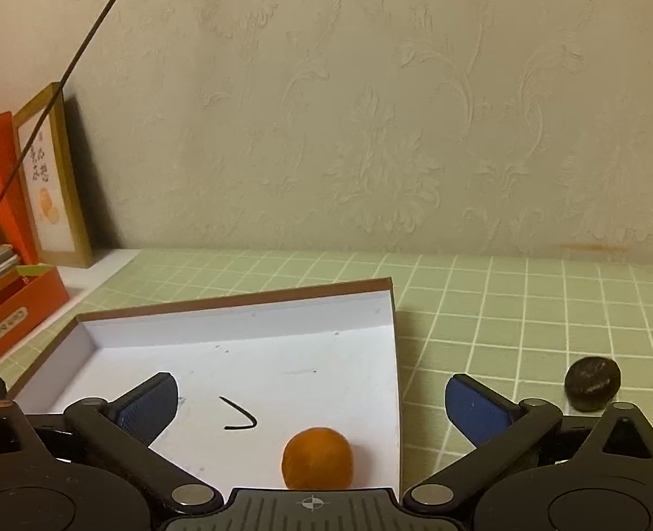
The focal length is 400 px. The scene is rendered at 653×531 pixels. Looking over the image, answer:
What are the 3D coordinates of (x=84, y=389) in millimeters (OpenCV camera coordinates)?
(-230, 117, 326)

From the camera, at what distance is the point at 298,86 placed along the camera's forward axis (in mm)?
427

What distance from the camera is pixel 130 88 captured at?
1.723 ft

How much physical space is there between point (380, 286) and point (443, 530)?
27.3 cm

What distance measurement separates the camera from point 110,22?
478 millimetres

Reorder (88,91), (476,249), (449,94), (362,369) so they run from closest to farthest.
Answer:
(362,369), (449,94), (476,249), (88,91)

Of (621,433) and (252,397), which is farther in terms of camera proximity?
(252,397)

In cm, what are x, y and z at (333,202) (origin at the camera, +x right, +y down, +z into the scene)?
(0.8, -7.5, 48.1)

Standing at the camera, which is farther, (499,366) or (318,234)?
(318,234)

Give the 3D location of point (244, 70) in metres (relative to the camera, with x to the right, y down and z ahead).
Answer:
(-0.096, -0.234, 0.443)

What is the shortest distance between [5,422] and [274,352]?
0.893 feet

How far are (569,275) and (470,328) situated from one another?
0.125m

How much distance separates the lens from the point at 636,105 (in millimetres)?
279

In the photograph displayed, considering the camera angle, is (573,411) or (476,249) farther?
(476,249)

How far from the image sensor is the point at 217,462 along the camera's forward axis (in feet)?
0.772

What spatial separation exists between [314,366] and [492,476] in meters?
0.253

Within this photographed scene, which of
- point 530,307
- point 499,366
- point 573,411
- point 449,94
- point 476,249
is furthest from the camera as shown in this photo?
point 476,249

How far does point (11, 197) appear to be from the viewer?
70.0cm

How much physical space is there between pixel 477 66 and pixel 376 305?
247 mm

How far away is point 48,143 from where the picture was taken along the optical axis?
0.598 meters

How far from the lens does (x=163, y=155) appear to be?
0.561 m

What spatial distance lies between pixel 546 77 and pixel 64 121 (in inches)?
30.65

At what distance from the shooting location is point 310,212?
0.504 metres
